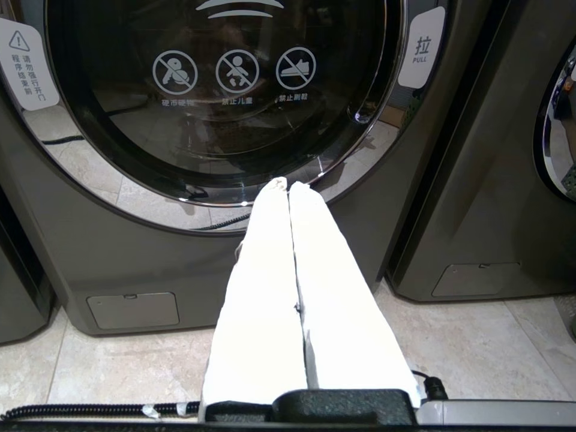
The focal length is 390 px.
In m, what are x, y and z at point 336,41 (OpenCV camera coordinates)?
(0.058, -0.213, 0.490)

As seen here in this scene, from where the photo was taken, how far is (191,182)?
0.564 metres

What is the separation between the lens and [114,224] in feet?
1.881

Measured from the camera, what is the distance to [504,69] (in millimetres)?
576

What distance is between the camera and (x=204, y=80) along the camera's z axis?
0.471 meters

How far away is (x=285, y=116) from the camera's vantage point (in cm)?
53.5

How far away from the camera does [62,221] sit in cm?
55.3

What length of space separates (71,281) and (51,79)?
1.204 feet

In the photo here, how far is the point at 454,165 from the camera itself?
687 mm

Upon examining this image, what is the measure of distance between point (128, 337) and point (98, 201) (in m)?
0.375

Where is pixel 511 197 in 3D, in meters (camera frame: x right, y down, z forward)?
(0.386, -0.032, 0.721)

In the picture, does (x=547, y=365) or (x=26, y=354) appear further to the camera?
(x=547, y=365)

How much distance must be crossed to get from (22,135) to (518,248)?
0.875 meters

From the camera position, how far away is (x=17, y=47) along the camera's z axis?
39.0 cm

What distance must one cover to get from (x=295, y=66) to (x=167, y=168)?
21.9 centimetres

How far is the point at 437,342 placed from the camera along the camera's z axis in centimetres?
86.1

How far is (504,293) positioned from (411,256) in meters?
0.265

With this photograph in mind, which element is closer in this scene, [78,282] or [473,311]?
[78,282]

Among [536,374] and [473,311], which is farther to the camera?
[473,311]

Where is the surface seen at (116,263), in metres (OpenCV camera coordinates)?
(-0.287, 0.079, 0.632)

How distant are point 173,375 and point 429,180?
1.995 feet

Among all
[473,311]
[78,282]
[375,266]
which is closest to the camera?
[78,282]

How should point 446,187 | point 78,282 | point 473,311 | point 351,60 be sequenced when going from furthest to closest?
point 473,311 > point 446,187 > point 78,282 > point 351,60
